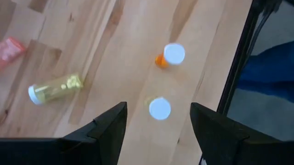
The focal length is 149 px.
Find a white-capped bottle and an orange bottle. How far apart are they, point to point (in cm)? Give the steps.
White-capped bottle: pixel (160, 109), depth ≈ 18.3 cm
Orange bottle: pixel (172, 54), depth ≈ 18.8 cm
Difference in the image plane ≈ 7.0 cm
Depth difference = 18.8 - 18.3 = 0.5 cm
Total distance = √(difference in the image plane² + depth difference²) = √(7.0² + 0.5²) = 7.0 cm
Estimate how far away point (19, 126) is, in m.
0.213
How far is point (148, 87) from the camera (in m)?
0.249
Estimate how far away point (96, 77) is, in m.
0.233
